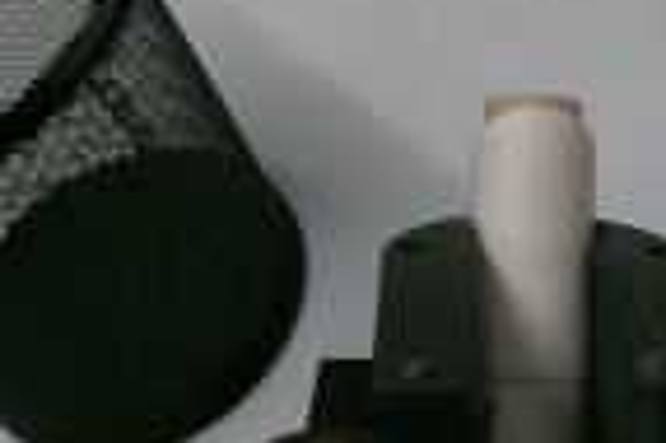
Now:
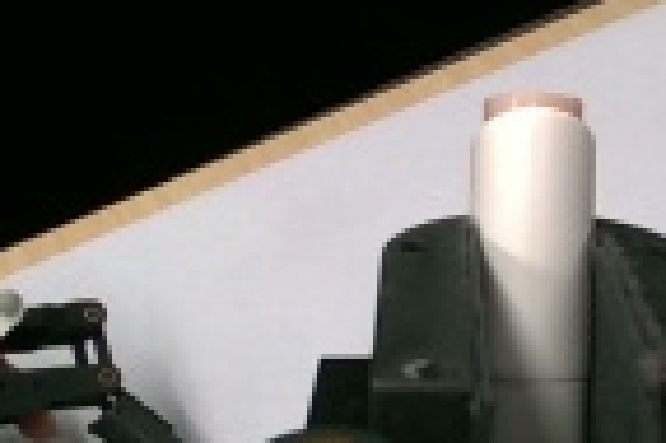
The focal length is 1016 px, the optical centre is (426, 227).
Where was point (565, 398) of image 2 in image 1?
moved
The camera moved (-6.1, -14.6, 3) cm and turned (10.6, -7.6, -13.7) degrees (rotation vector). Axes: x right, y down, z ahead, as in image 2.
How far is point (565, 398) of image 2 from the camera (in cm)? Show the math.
Same point in image 1: it moved, so can't triangulate
Estimated depth ≈ 9.3 cm
